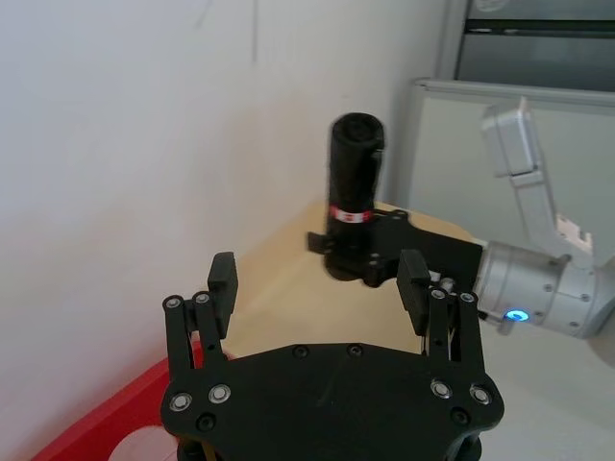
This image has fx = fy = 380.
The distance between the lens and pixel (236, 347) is 49.5 cm.
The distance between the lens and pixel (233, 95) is 39.0 cm.
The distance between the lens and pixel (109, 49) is 26.8 cm.
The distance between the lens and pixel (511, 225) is 84.1 cm.
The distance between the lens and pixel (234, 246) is 48.1 cm.
